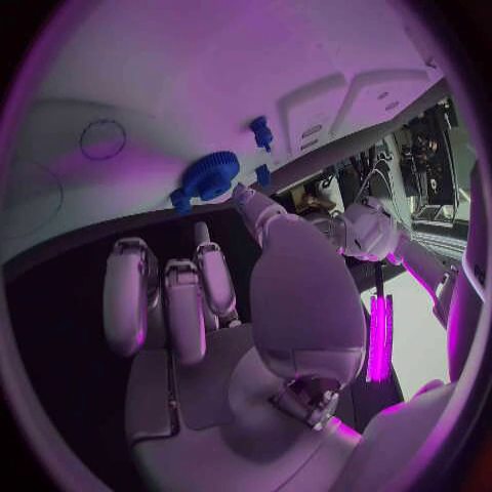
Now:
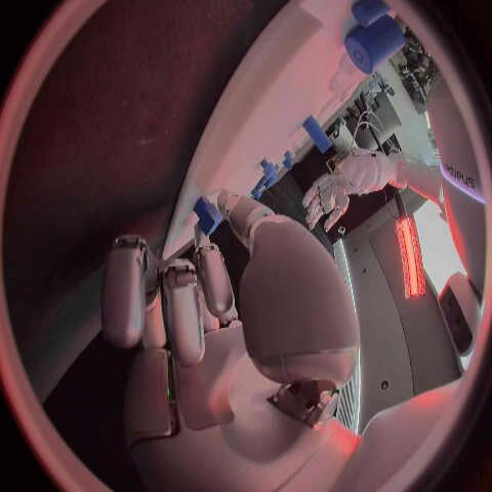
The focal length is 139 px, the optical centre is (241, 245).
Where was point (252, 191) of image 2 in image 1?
[174, 192]
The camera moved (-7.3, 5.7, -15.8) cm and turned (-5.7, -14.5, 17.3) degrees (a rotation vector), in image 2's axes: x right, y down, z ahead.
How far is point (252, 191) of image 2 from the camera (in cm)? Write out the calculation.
Match in image 1: (174, 192)
Lens distortion: too large to triangulate
Depth: about 30.1 cm
